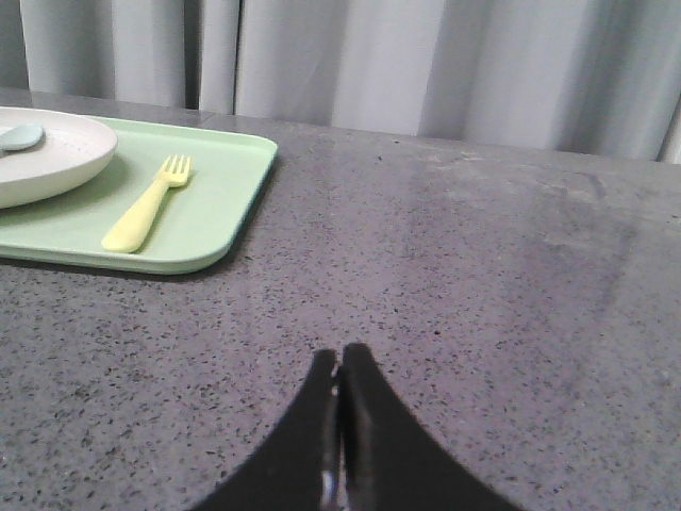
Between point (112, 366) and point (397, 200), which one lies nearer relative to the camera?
point (112, 366)

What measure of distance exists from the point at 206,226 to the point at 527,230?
244mm

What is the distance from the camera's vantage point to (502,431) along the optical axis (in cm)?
21.8

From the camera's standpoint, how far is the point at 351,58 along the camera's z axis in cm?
61.0

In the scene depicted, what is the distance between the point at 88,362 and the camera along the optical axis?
0.230m

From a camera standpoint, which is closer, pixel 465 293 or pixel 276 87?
pixel 465 293

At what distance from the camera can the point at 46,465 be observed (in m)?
0.182

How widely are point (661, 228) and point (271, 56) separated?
0.439 m

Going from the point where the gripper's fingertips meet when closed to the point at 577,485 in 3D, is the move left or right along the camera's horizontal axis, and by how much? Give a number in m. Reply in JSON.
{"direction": "right", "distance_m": 0.086}

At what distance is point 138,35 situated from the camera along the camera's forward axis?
0.630 m

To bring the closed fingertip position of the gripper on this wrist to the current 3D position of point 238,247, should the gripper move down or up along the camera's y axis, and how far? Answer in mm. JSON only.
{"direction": "up", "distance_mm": 29}

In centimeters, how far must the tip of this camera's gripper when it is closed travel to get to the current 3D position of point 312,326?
15.4

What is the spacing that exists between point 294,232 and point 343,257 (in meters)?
0.046

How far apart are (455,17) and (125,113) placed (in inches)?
15.36

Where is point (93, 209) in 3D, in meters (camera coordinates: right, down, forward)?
(-0.169, -0.024, 0.365)

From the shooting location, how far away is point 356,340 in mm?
263

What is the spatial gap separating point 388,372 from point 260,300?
3.27 inches

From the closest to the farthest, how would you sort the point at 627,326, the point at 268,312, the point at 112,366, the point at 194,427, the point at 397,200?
the point at 194,427, the point at 112,366, the point at 268,312, the point at 627,326, the point at 397,200

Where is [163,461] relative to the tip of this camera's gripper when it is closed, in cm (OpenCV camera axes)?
(-6.5, 4.6, 7.2)

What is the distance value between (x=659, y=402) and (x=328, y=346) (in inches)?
6.10

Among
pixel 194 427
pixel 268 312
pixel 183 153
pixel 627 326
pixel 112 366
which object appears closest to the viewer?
pixel 194 427

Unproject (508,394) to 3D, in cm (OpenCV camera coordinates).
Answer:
(7.7, 6.8, 23.8)

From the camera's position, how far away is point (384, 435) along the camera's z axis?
78 mm

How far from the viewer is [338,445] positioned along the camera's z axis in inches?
3.22

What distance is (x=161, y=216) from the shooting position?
0.365 m

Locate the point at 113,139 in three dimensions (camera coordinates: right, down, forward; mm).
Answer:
(-180, -83, 423)
